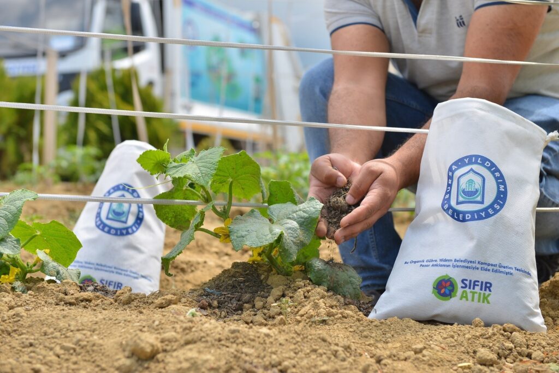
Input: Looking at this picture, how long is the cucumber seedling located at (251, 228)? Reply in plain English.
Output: Physically, the cucumber seedling located at (251, 228) is about 350 millimeters in length.
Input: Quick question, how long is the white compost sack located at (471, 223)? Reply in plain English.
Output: The length of the white compost sack located at (471, 223) is about 296 millimeters.
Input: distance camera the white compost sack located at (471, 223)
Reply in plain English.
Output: The white compost sack located at (471, 223) lies at roughly 1170 millimeters from the camera.
